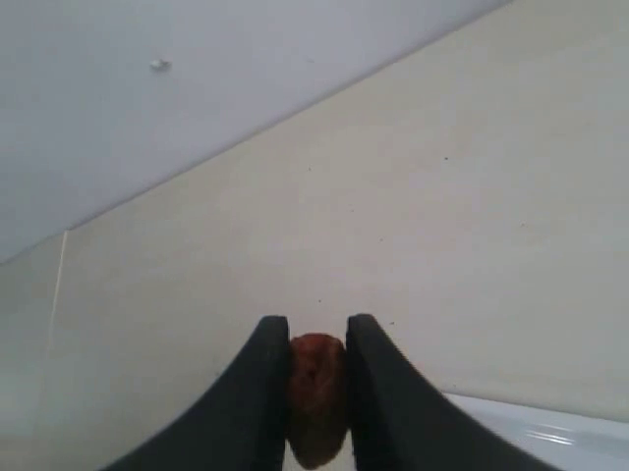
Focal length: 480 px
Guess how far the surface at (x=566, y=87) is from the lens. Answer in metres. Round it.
0.28m
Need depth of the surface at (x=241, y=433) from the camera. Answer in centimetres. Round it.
7cm
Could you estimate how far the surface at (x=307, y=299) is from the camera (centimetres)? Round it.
39cm
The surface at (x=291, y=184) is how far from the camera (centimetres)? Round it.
44cm
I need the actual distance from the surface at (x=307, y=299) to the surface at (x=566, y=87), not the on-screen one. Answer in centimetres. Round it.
23cm
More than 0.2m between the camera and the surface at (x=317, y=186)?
yep
